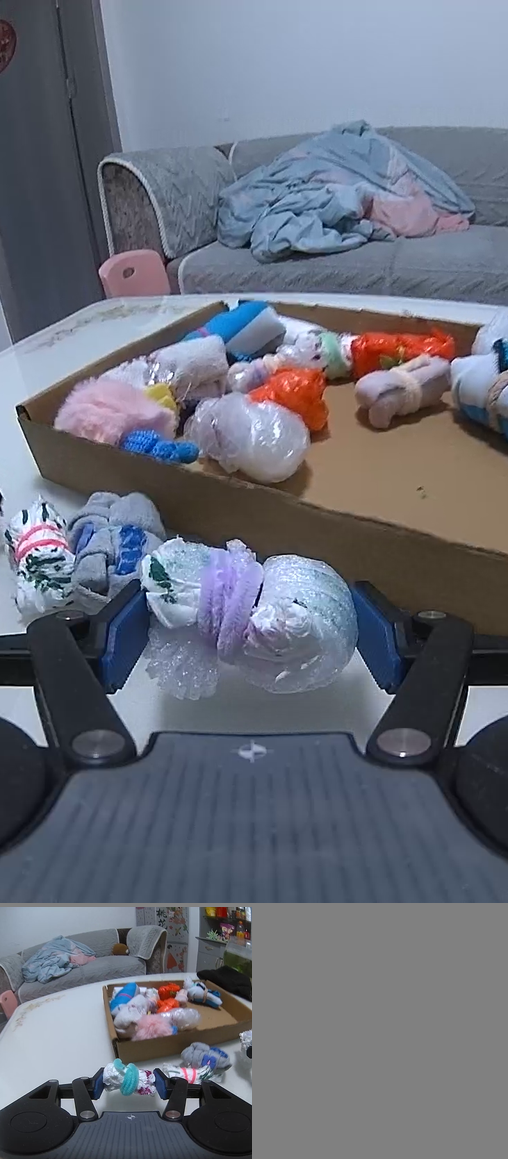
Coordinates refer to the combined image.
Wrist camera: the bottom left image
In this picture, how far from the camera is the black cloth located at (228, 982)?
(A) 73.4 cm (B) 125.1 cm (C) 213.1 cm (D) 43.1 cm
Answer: D
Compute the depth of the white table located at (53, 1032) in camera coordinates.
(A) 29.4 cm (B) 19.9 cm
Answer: A
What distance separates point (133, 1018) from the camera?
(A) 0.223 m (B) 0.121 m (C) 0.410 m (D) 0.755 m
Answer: A
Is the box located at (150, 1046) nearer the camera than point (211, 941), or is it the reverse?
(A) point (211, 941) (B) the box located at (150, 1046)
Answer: B
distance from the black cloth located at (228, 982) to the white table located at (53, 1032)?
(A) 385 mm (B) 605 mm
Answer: B
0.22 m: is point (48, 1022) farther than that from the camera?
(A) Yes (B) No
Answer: A
